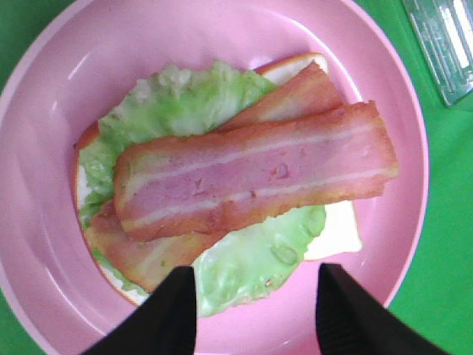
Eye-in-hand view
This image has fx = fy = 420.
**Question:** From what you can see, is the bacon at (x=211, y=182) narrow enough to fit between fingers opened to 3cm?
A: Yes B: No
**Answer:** B

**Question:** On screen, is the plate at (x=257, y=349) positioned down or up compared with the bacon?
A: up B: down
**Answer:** B

